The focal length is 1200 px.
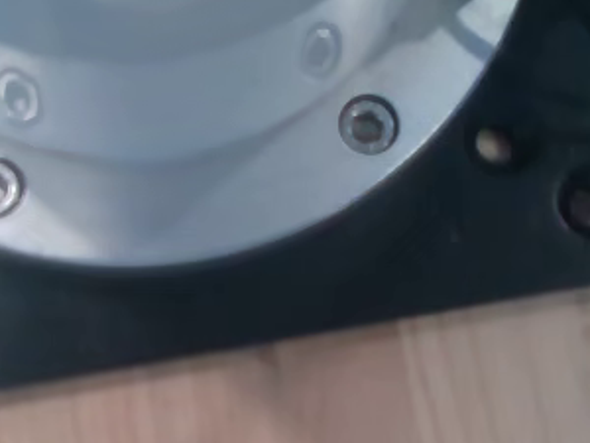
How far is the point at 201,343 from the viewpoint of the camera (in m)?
0.18

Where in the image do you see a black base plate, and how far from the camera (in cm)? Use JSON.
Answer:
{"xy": [122, 317], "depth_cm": 17.9}

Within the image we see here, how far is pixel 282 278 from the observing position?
18.3 cm

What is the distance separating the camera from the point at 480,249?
0.611 feet

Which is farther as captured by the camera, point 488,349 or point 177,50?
point 488,349

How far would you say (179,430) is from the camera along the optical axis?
180 millimetres

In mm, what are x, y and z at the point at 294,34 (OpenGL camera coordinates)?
(0, 23, -151)

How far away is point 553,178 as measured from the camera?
0.623ft

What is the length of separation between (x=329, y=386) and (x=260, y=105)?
4.6 cm

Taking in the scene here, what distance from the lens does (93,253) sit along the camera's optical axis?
0.554ft

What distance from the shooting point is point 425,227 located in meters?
0.19

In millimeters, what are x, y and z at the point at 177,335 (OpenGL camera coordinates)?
(-18, -17, -180)

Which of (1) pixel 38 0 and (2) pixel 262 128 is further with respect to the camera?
(2) pixel 262 128

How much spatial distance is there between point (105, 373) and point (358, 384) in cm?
3.9

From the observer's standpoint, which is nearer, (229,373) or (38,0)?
(38,0)

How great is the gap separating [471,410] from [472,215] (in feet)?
0.10

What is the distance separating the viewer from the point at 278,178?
0.17 meters
